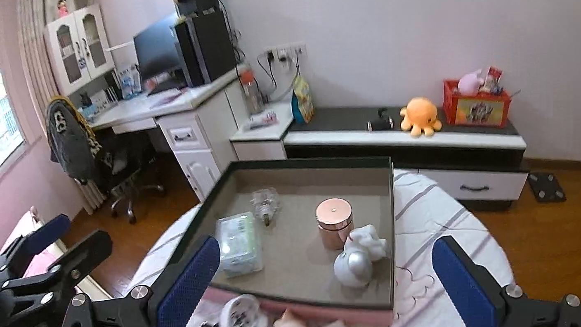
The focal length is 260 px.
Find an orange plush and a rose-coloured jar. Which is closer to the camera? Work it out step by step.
Orange plush: at (419, 113), depth ≈ 105.0 cm
Rose-coloured jar: at (334, 217), depth ≈ 30.5 cm
Compare the depths: 30.5 < 105.0
Closer to the camera: rose-coloured jar
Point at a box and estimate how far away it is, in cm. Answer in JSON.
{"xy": [481, 109], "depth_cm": 102.8}
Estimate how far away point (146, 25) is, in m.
1.33
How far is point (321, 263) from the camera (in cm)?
31.2
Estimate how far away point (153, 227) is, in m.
1.41
